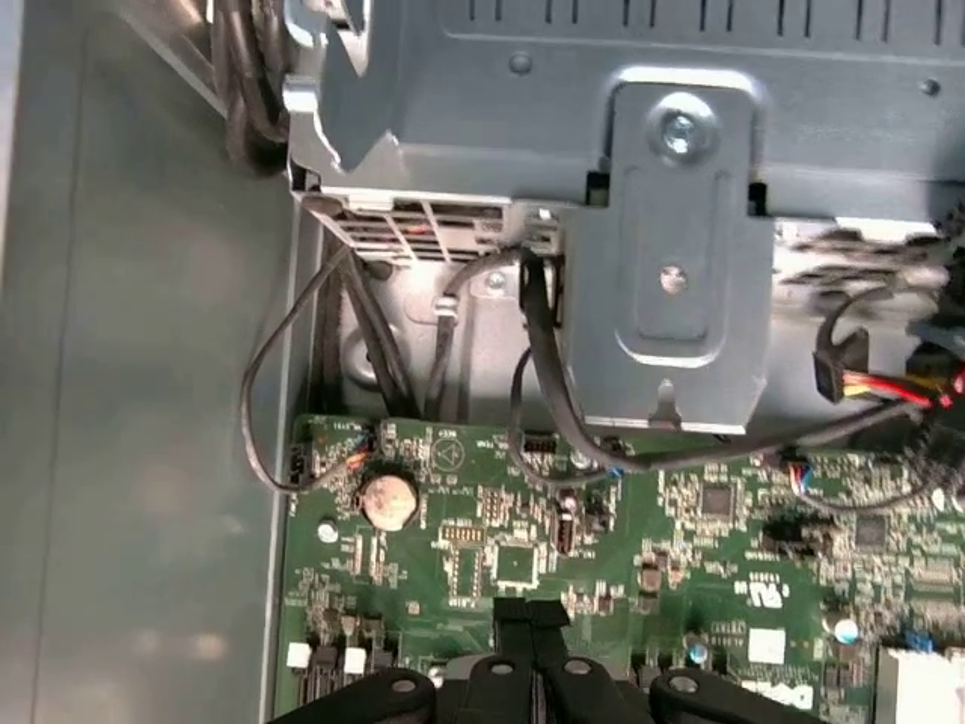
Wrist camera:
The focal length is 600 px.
[request] Measuring sideways from the green circuit board at pixel x=661, y=561, which edge of the frame, left or right, could a ruler reach in the shortest distance?
[reply] Right
[request] Is the green circuit board at pixel x=661, y=561 less or more of a hazard to an arm working on the left side of the view than to one on the right?
[reply] Less
